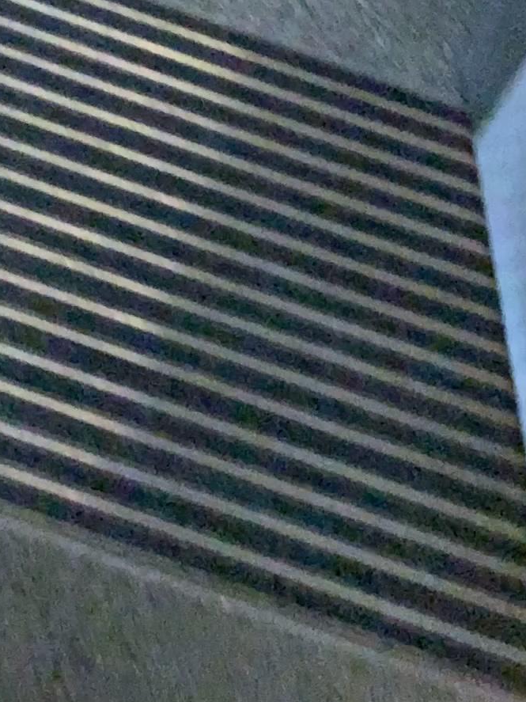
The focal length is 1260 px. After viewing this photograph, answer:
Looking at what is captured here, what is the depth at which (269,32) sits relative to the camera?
1.49 meters

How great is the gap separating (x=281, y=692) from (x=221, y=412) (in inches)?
10.6

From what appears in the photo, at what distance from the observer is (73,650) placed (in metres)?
1.13

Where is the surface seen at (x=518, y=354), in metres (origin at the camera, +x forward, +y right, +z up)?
(1.35, 0.27, 0.00)

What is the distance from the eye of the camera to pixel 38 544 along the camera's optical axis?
1.17 metres

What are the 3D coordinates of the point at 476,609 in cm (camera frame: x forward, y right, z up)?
(124, 20, -24)

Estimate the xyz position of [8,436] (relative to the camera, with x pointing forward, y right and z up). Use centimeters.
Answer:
(120, -24, -8)

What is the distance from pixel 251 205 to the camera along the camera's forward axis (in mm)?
1381

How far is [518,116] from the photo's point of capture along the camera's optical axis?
1394 millimetres

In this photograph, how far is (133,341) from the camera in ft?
4.19

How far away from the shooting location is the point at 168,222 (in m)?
1.35

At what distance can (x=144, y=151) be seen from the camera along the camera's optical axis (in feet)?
4.53

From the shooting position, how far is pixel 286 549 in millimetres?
1219
